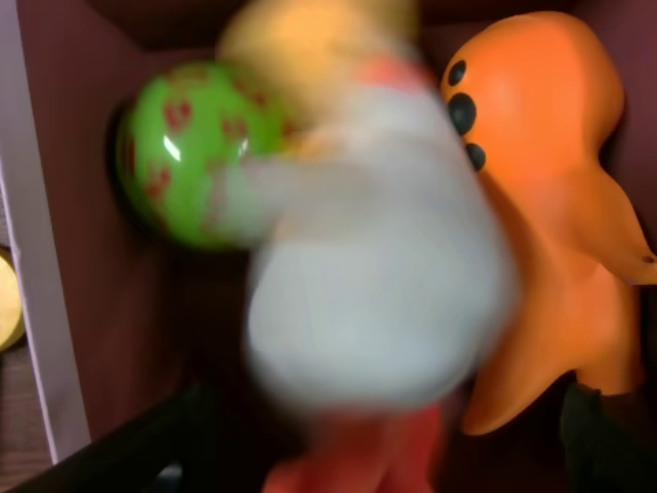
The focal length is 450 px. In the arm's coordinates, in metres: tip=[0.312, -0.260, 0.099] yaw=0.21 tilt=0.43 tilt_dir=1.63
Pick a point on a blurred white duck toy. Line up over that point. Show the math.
Blurred white duck toy: at (363, 274)
Going straight down, the gripper lands at: (382, 375)
Gap right in the picture ≈ -0.005 m
Gap up in the picture ≈ 0.027 m
Picture right, in the arm's axes = (cos(yaw), sin(yaw)) = (cos(0.21), sin(0.21)) = (0.978, 0.208)
Picture up, in the arm's axes = (-sin(yaw), cos(yaw)) = (-0.208, 0.978)
Move = gap right * picture right + gap up * picture up = -0.005 * (0.978, 0.208) + 0.027 * (-0.208, 0.978) = (-0.011, 0.025) m
Goal = tip + move = (0.312, -0.260) + (-0.011, 0.025) = (0.301, -0.235) m
Length of the move = sqrt((-0.011)^2 + 0.025^2) = 0.027 m
Lined up before moving (within 0.02 m)? 0.027 >= 0.02, so no
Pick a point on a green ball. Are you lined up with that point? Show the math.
Green ball: at (171, 171)
Going straight down, the gripper lands at: (382, 375)
Gap right in the picture ≈ -0.061 m
Gap up in the picture ≈ 0.054 m
Picture right, in the arm's axes = (cos(yaw), sin(yaw)) = (cos(0.21), sin(0.21)) = (0.978, 0.208)
Picture up, in the arm's axes = (-sin(yaw), cos(yaw)) = (-0.208, 0.978)
Move = gap right * picture right + gap up * picture up = -0.061 * (0.978, 0.208) + 0.054 * (-0.208, 0.978) = (-0.071, 0.040) m
Goal = tip + move = (0.312, -0.260) + (-0.071, 0.040) = (0.241, -0.220) m
Length of the move = sqrt((-0.071)^2 + 0.040^2) = 0.081 m
Lined up (within 0.02 m)? 0.081 >= 0.02, so no
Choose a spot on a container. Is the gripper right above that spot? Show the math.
Container: at (14, 247)
Going straight down, the gripper lands at: (382, 375)
Gap right in the picture ≈ -0.090 m
Gap up in the picture ≈ 0.033 m
Picture right, in the arm's axes = (cos(yaw), sin(yaw)) = (cos(0.21), sin(0.21)) = (0.978, 0.208)
Picture up, in the arm's axes = (-sin(yaw), cos(yaw)) = (-0.208, 0.978)
Move = gap right * picture right + gap up * picture up = -0.090 * (0.978, 0.208) + 0.033 * (-0.208, 0.978) = (-0.095, 0.014) m
Goal = tip + move = (0.312, -0.260) + (-0.095, 0.014) = (0.217, -0.246) m
Length of the move = sqrt((-0.095)^2 + 0.014^2) = 0.096 m
Lined up (within 0.02 m)? 0.096 >= 0.02, so no
